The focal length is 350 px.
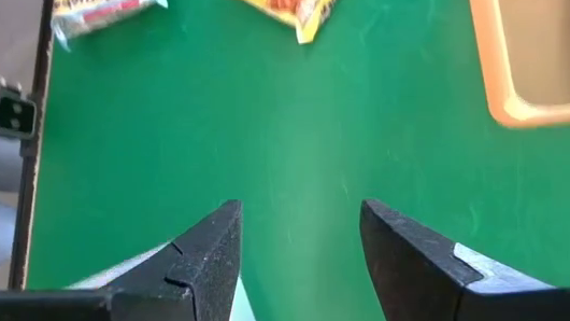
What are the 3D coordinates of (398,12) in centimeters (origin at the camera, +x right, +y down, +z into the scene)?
(11.1, -14.5, 34.5)

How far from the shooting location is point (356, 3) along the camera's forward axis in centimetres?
35.7

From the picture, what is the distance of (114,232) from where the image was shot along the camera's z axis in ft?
1.20

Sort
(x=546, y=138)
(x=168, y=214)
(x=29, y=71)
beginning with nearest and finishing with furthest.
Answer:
(x=546, y=138), (x=168, y=214), (x=29, y=71)

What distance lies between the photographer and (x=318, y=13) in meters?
0.34

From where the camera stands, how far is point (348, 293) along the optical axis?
0.997ft

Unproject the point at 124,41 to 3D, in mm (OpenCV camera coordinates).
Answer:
(-191, -141, 411)

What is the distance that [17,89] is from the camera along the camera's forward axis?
0.39 m

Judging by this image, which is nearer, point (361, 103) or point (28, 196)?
point (361, 103)

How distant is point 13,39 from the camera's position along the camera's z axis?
5.160ft

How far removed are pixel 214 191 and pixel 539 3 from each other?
0.34 m

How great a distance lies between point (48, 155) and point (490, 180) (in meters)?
0.46

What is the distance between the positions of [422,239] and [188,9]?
40.0 cm

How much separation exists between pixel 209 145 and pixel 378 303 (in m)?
0.22

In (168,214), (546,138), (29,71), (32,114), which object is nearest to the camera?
(546,138)

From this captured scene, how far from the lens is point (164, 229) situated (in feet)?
1.16

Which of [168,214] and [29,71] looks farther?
[29,71]

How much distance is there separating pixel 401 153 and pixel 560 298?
0.29m

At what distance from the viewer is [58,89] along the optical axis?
41.9 centimetres

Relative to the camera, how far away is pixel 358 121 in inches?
13.11

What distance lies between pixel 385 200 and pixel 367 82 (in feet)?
0.37

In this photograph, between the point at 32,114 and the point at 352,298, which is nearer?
the point at 352,298

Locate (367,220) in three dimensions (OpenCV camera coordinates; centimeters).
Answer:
(2.4, 1.7, 10.1)
